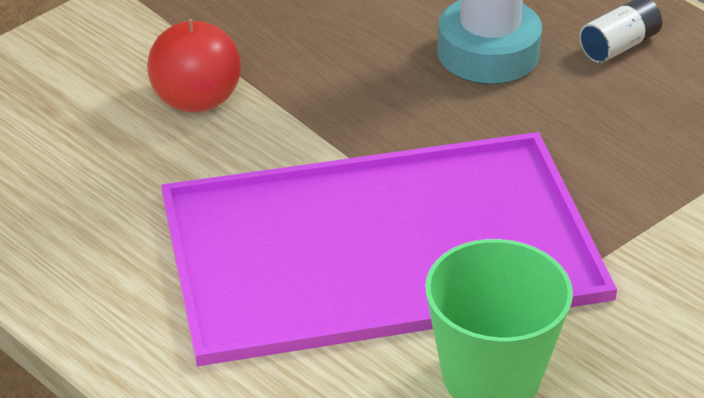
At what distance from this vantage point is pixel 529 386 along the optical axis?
3.198 feet

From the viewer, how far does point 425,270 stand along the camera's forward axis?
1.08 m

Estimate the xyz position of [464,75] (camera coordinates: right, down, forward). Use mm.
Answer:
(87, -96, 1240)

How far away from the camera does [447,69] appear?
1.26 m

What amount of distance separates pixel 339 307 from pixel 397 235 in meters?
0.08

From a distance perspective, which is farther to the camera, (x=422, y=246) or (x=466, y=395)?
(x=422, y=246)

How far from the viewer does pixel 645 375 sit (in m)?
1.01

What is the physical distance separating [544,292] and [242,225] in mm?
235

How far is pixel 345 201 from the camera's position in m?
1.13

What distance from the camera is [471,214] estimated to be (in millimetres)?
1122

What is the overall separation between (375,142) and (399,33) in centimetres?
14.3

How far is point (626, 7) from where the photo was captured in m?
1.26

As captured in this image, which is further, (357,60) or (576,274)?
(357,60)

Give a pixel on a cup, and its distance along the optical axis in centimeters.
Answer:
(496, 307), 101.5 centimeters

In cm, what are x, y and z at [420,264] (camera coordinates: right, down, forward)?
(4.7, 4.4, 108.3)

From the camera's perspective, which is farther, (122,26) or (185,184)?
(122,26)

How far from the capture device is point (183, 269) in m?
1.07

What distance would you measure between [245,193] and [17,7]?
45.7cm
